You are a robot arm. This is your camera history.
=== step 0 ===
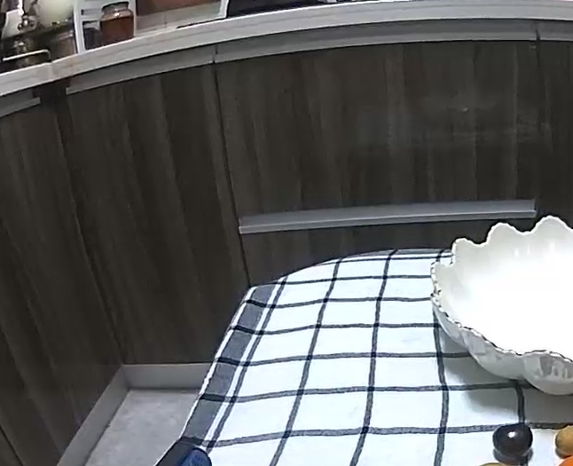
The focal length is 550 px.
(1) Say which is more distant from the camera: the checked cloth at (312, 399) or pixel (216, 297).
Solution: Pixel (216, 297)
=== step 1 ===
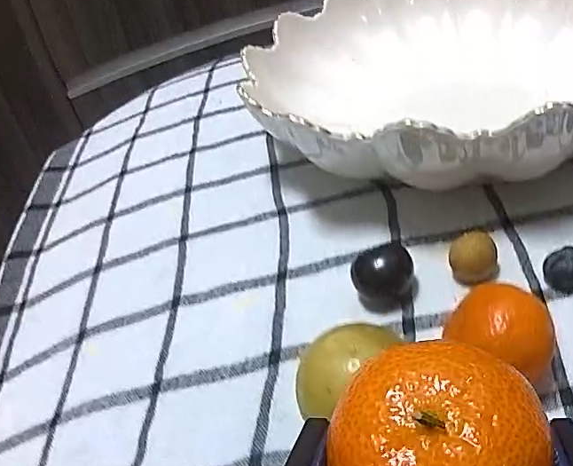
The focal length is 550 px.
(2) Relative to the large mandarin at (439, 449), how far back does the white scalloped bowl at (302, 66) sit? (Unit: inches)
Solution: 12.3 in
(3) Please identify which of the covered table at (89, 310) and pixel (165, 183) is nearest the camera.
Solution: The covered table at (89, 310)
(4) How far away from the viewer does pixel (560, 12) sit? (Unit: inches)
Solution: 14.5 in
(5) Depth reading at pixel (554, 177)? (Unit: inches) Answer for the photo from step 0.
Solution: 37.0 in
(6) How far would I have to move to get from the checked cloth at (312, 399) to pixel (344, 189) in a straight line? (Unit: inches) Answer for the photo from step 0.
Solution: 25.1 in
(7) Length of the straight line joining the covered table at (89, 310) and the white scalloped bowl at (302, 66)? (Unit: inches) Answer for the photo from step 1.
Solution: 8.9 in
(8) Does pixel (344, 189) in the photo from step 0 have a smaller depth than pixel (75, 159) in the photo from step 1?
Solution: No
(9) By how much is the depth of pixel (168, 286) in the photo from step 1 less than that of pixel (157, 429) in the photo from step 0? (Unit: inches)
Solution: 34.3 in
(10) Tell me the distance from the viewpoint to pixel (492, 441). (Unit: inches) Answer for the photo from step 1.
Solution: 3.3 in
